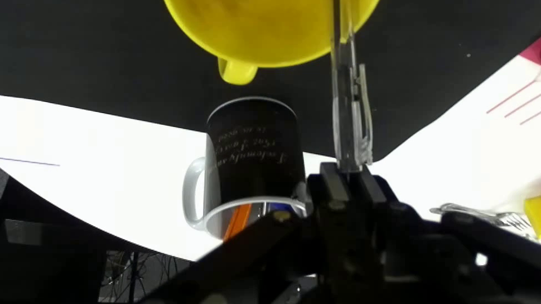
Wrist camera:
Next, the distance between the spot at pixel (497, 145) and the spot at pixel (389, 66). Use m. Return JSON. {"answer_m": 0.210}
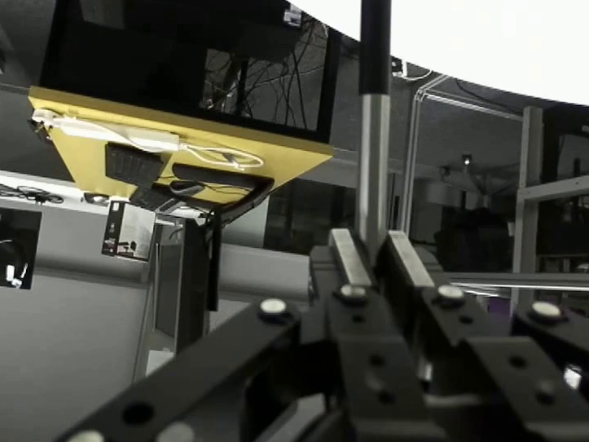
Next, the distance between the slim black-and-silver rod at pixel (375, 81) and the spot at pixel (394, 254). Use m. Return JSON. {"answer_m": 0.050}
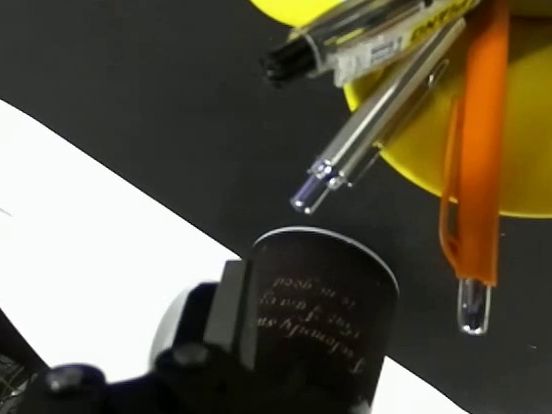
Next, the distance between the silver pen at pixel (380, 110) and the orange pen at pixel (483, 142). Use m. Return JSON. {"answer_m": 0.026}
